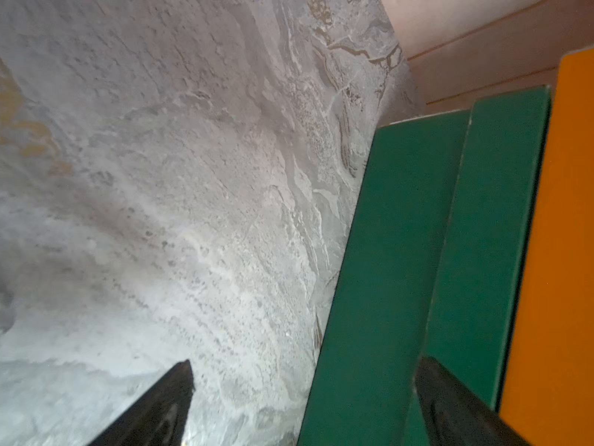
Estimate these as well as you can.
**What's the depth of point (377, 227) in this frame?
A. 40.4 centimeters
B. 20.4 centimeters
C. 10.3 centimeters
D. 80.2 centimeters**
B. 20.4 centimeters

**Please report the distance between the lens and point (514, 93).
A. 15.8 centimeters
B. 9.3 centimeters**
A. 15.8 centimeters

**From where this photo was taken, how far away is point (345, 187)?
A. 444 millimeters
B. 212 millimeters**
B. 212 millimeters

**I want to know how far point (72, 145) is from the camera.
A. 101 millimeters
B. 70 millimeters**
A. 101 millimeters

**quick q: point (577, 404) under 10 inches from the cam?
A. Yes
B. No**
A. Yes

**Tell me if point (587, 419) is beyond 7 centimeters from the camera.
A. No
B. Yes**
B. Yes

